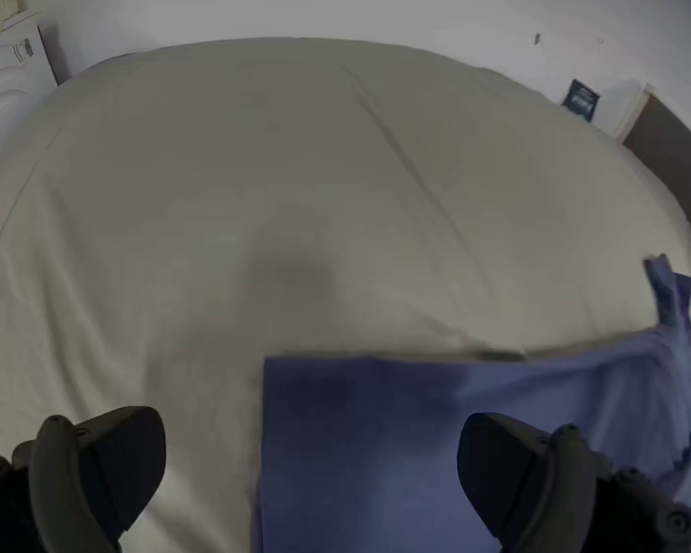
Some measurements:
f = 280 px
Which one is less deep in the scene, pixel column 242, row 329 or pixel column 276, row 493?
Pixel column 276, row 493
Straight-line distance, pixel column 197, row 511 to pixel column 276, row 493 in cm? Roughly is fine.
4 cm
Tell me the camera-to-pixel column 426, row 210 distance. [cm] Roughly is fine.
20 cm
